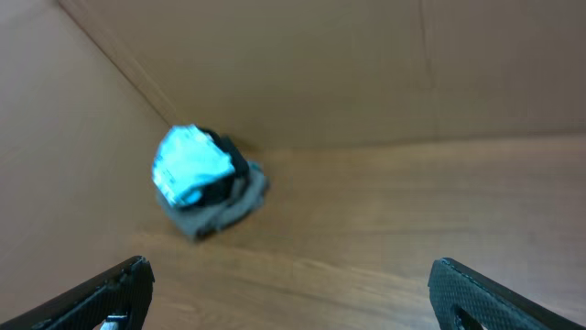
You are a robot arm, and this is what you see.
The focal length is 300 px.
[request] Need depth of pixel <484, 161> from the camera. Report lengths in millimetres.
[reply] 659 millimetres, roughly.
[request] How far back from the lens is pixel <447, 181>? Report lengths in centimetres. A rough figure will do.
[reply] Pixel <447, 181> sits about 66 centimetres away.
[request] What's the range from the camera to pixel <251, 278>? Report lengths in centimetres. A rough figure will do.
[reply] Estimated at 69 centimetres.
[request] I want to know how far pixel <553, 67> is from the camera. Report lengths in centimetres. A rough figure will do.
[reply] Approximately 56 centimetres.
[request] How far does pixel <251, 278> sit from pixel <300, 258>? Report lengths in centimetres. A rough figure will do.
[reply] Around 13 centimetres, point to point.
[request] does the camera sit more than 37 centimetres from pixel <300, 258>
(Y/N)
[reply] Y
